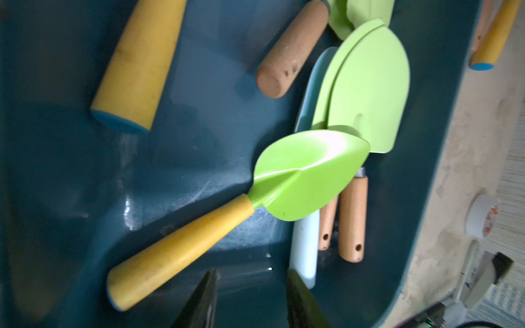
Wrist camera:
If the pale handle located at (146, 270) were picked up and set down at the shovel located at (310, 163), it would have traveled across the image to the right.
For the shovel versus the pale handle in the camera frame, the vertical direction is up.
